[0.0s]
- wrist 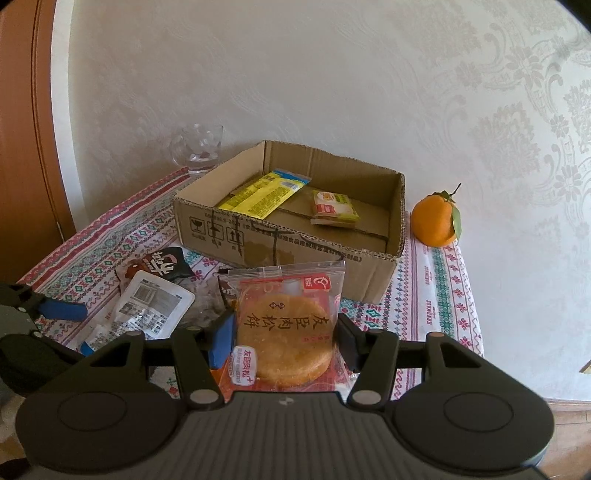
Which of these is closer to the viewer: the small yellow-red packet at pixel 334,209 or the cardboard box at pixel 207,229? cardboard box
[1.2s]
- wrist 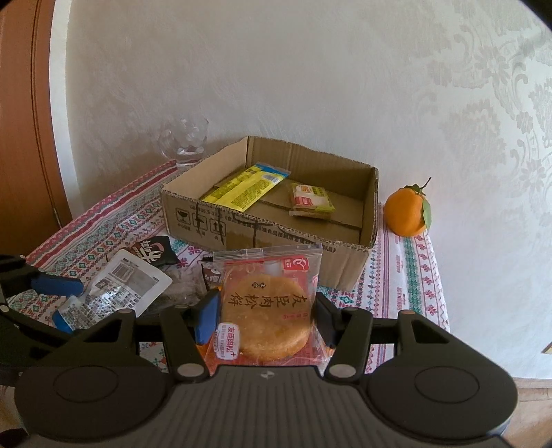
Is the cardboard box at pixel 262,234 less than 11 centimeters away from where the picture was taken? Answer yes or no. No.
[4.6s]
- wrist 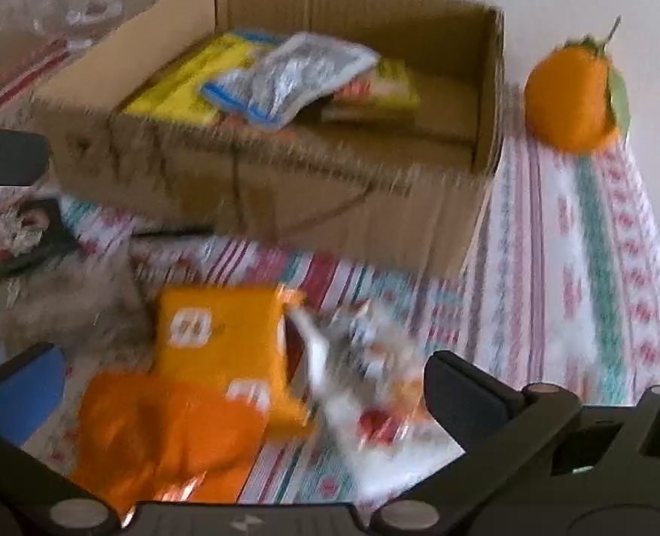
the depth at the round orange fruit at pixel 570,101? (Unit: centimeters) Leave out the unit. 37.1
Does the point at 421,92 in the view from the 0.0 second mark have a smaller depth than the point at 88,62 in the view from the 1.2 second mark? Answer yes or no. Yes.
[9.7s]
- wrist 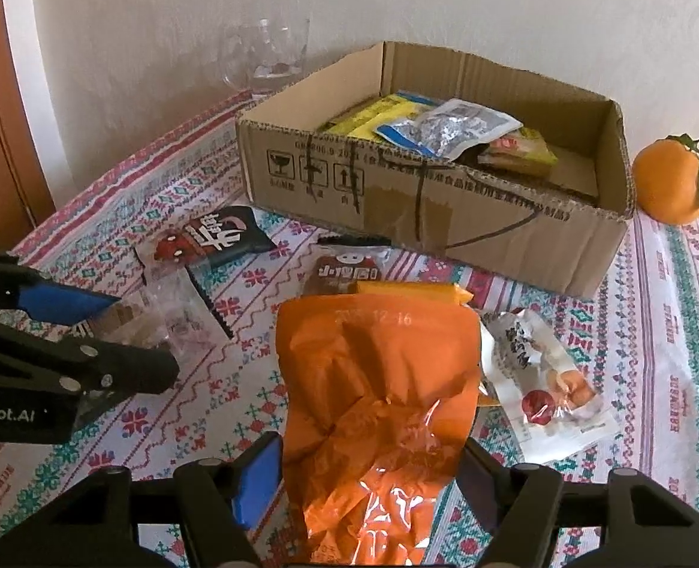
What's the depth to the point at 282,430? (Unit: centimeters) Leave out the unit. 19.3
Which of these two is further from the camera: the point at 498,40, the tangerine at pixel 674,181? point at 498,40
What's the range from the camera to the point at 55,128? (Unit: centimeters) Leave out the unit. 78.3
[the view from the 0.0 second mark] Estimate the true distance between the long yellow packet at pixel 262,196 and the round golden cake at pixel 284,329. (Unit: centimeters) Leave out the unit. 28.8
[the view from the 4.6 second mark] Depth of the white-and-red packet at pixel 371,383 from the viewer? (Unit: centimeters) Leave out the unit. 22.7
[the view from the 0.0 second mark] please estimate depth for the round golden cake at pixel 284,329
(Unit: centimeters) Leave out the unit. 13.0
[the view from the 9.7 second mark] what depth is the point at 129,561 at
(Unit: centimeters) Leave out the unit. 5.1
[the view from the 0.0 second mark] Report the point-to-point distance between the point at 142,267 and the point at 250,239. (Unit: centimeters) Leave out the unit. 12.3
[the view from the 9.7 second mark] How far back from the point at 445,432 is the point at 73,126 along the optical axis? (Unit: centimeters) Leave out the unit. 63.8
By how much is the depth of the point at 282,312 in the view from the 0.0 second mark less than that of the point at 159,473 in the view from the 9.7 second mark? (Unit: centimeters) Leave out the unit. 4.0
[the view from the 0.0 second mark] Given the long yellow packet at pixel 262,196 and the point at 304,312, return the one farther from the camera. long yellow packet at pixel 262,196
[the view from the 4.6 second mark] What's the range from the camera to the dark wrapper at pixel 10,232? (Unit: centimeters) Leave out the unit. 27.1
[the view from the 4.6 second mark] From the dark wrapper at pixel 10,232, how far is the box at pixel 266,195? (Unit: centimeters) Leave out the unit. 14.4
